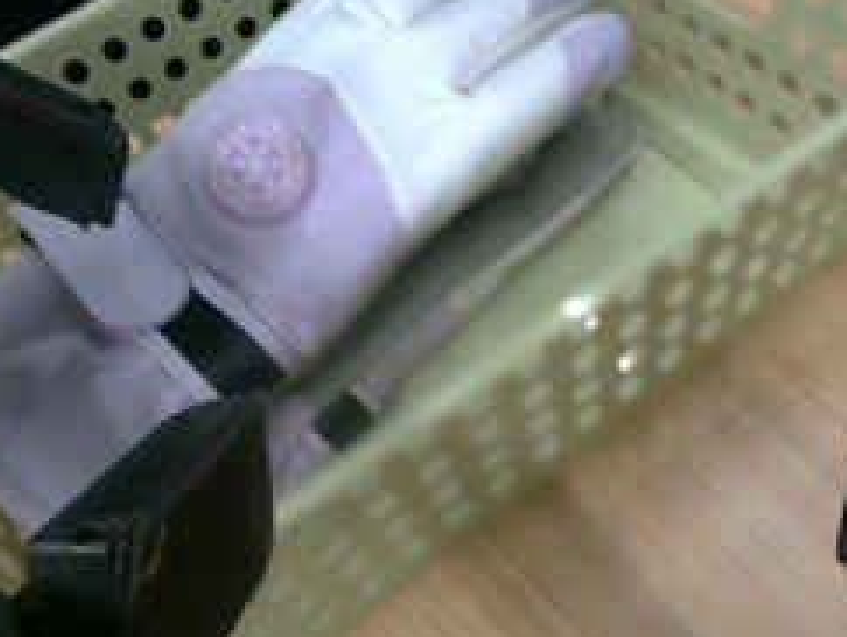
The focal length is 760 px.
- Suppose the arm on whichever side of the frame is closer handles the round embossed badge. Is that the right-side arm?
- no
- Say someone nudges the basket at pixel (785,78) straight toward the middle of the picture. Would it slide right or left?
- left
- Suppose I mirror this picture across its vertical axis. Would the round embossed badge then appear on the right or left?
- right
